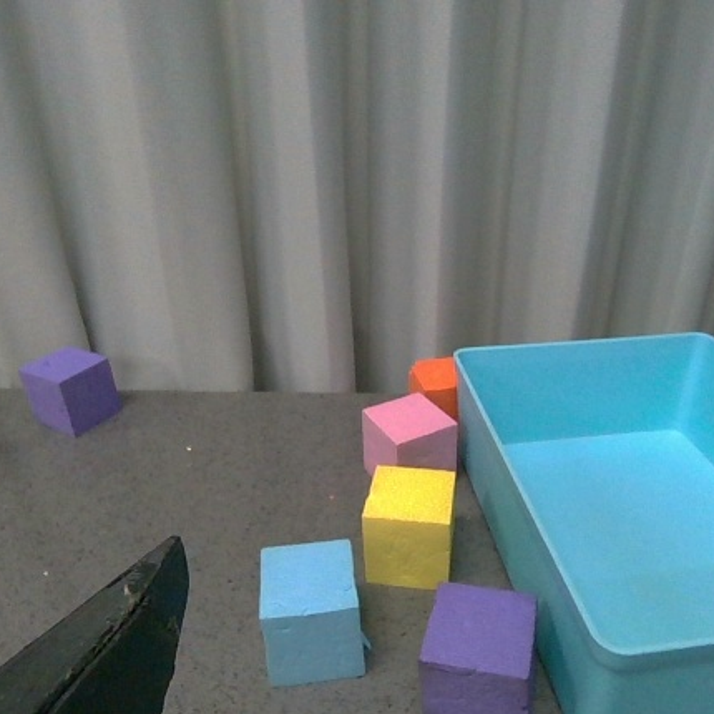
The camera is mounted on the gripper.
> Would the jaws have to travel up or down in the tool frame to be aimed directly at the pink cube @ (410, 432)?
down
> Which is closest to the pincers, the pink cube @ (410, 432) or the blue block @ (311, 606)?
the blue block
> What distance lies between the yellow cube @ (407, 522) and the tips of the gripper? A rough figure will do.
34 cm
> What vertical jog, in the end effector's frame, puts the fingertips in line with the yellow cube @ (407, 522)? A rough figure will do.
down 21 cm
